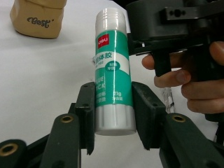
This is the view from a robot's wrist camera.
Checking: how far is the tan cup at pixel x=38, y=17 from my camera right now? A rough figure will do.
0.22 m
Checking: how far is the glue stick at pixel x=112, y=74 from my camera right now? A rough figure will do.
0.09 m
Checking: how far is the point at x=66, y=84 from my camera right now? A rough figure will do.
0.21 m
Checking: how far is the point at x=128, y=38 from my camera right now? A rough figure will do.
0.16 m
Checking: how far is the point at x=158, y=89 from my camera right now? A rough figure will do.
0.30 m
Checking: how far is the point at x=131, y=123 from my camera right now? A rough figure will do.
0.08 m
